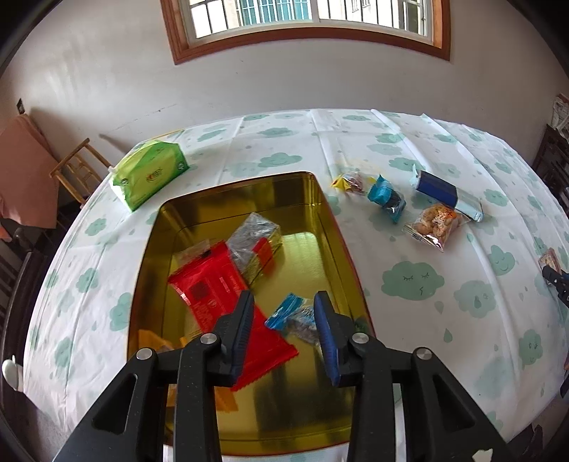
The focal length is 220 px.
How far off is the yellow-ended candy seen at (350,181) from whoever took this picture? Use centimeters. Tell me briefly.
25.2 cm.

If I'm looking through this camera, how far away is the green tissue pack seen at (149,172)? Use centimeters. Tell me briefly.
Depth: 29.7 cm.

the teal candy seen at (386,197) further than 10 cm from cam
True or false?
True

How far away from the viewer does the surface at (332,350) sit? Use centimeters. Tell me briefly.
About 7.1 cm.

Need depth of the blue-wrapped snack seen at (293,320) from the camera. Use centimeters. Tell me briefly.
It's about 15.6 cm away.

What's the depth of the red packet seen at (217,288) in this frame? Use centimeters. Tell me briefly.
About 16.5 cm.

